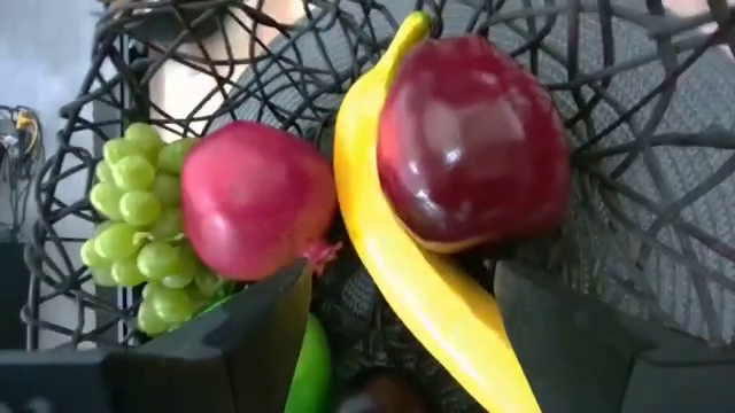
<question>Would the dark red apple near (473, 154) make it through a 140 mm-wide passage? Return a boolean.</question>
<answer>True</answer>
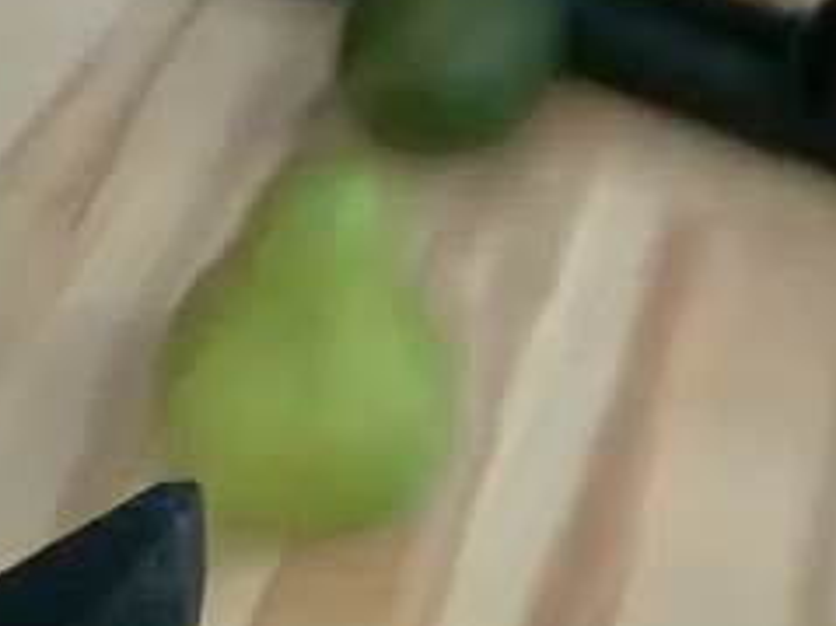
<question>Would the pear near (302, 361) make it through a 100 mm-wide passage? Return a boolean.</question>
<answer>True</answer>
